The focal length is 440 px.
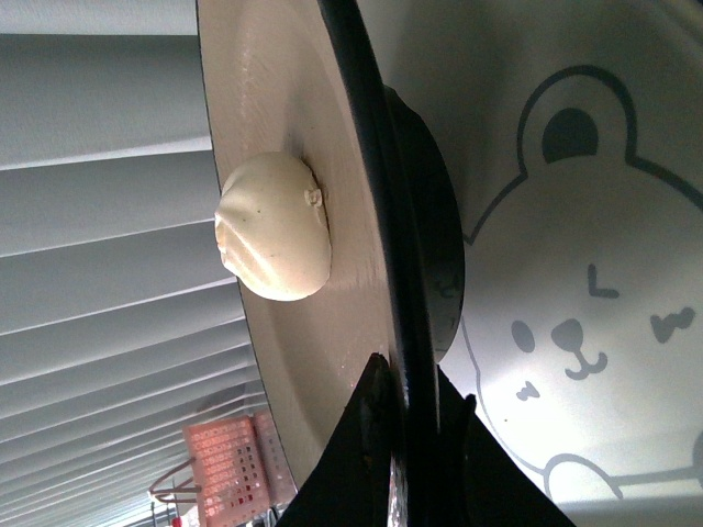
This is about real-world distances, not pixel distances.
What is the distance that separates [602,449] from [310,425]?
12.8cm

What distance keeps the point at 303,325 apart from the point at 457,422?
0.474 feet

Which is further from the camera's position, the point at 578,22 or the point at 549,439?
the point at 549,439

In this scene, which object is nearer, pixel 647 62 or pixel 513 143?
pixel 647 62

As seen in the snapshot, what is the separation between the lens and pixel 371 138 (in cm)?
6.1

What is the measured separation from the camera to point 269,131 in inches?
7.63

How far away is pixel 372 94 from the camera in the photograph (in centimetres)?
6.0

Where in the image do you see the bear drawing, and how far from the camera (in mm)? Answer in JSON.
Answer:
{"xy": [582, 318], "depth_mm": 111}

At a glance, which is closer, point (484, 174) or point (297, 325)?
point (484, 174)

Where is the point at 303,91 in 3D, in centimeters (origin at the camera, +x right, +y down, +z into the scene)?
(-1.7, -6.1, 14.9)

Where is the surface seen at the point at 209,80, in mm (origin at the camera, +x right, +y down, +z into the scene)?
(-71, -94, 217)

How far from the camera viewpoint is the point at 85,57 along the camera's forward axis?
1.011 ft

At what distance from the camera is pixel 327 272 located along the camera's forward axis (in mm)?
164

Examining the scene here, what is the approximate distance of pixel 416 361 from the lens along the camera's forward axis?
0.220ft

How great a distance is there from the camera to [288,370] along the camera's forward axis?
23.2cm

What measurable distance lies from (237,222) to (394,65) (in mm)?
85

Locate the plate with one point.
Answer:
(331, 144)

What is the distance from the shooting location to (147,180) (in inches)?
16.49

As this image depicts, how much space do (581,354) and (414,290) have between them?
0.241ft
